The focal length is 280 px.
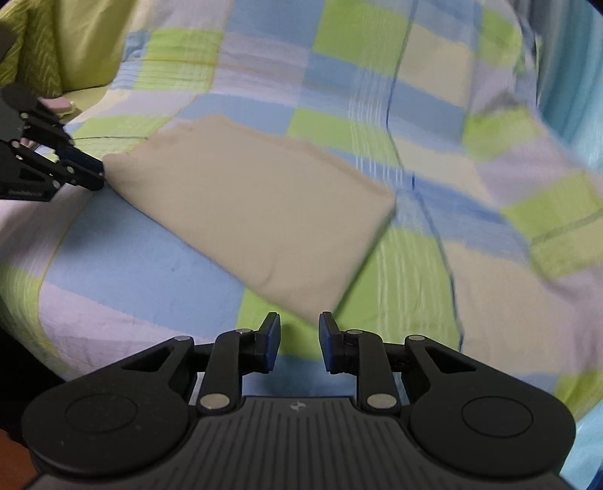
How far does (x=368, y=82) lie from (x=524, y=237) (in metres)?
0.40

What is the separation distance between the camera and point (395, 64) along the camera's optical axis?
444 mm

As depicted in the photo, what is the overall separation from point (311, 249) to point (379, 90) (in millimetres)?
447

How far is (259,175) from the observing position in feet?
0.85

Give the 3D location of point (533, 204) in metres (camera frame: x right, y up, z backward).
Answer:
(0.366, 0.076, -0.312)

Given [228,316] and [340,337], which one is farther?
[228,316]

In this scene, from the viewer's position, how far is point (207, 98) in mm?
416

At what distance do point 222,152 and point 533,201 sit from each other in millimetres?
451

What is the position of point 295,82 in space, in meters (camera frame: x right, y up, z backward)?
(-0.004, 0.331, -0.466)

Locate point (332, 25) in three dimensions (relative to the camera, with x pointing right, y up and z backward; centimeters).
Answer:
(6.8, 44.4, -40.4)

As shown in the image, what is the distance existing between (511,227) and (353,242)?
269 millimetres

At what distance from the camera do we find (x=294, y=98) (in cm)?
47.1

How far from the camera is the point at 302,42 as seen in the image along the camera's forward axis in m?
0.42

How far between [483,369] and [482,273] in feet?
0.78

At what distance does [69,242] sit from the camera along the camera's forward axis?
18.0cm

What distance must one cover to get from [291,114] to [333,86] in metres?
0.13

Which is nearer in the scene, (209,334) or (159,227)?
(209,334)

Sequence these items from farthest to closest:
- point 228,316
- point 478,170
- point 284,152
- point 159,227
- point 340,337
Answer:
1. point 478,170
2. point 284,152
3. point 159,227
4. point 228,316
5. point 340,337

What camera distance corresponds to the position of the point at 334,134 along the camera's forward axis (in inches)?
15.68

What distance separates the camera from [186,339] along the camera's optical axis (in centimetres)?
8.6

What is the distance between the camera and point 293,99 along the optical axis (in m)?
0.47

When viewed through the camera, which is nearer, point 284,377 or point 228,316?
point 284,377

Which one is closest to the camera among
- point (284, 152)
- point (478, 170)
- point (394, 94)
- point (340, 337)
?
point (340, 337)
